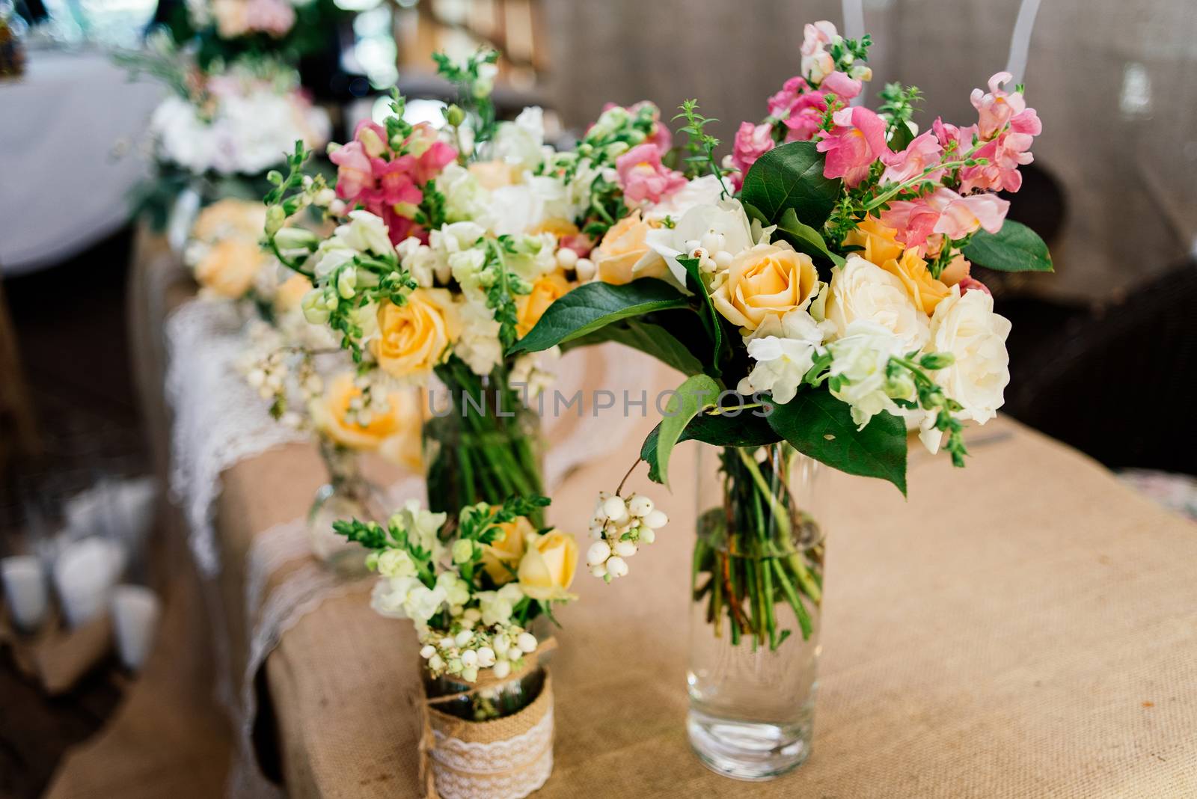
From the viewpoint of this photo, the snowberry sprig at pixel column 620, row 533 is 30.2 inches away.
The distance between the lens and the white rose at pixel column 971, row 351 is 29.5 inches.
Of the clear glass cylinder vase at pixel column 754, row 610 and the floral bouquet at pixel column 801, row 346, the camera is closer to the floral bouquet.
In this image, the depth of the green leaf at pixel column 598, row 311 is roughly 31.4 inches.
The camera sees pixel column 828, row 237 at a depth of 31.2 inches.
